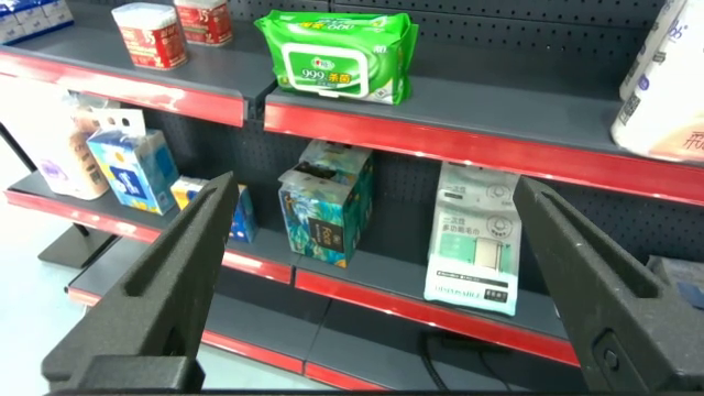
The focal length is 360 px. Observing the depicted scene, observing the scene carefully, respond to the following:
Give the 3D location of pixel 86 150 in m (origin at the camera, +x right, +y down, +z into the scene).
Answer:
(-0.634, -0.129, 0.838)

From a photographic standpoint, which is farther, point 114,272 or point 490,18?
point 114,272

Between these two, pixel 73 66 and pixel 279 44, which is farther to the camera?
pixel 73 66

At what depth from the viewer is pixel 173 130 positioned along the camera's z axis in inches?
37.57

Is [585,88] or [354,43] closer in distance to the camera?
[354,43]

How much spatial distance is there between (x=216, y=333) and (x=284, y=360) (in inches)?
8.29

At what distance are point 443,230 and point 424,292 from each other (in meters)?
0.130

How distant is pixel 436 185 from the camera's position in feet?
2.811

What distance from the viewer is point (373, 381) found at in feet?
3.068

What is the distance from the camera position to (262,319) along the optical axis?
1.041m

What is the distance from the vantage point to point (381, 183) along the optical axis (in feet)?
2.966

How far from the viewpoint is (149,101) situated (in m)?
0.550

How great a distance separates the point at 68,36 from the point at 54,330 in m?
0.979

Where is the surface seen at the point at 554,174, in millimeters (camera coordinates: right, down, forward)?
(241, -37, 433)

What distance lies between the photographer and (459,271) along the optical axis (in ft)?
2.305

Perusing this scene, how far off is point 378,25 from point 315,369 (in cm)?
85.3

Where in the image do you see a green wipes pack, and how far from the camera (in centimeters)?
[336, 55], 44.4 centimeters

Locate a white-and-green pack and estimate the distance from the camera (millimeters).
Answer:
(475, 238), 721 millimeters

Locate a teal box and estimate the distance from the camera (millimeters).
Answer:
[325, 204], 653 millimeters

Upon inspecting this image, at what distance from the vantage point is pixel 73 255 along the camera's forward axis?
4.525 feet
